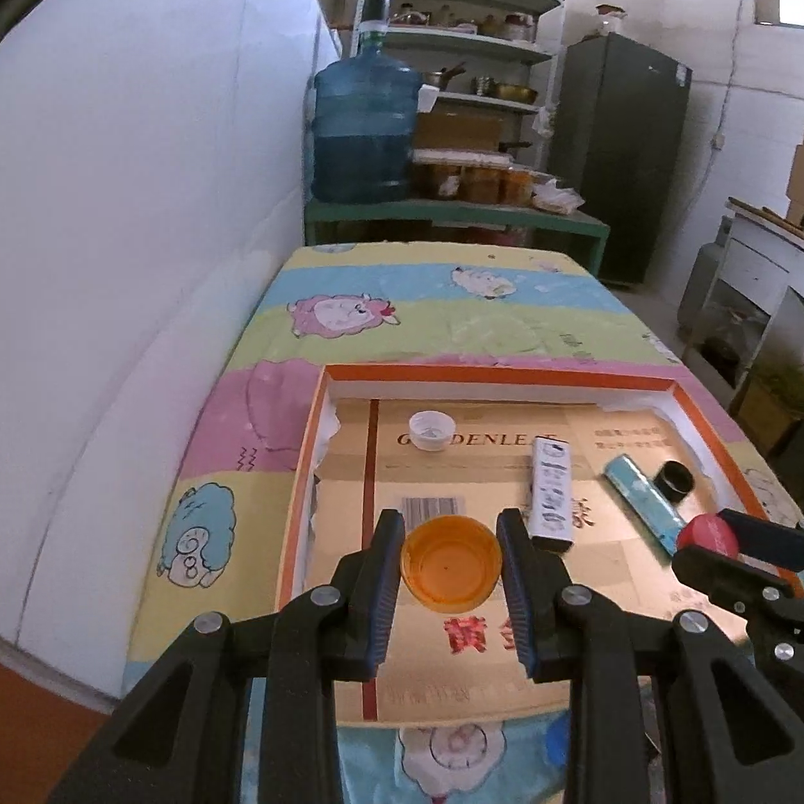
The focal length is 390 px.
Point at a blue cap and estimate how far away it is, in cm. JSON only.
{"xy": [558, 740], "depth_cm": 12.5}
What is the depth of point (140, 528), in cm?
17.4
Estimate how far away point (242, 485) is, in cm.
22.5
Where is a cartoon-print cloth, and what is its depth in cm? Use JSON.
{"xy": [457, 305], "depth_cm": 44.4}
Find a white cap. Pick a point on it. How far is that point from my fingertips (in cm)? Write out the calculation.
Where the fingertips would meet: at (450, 519), depth ~ 13.1 cm
White cap: at (428, 430), depth ~ 26.2 cm
Ahead = object depth - fingertip depth = 26.2 - 13.1 = 13.1 cm
Right of the fingertips ~ -1.5 cm
Down from the fingertips ~ -2.6 cm
Distance = sqrt(ahead**2 + right**2 + down**2) = sqrt(13.1**2 + (-1.5)**2 + (-2.6)**2) = 13.4 cm
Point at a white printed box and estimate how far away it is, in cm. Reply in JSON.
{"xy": [550, 496], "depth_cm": 22.2}
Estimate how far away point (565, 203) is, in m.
0.936
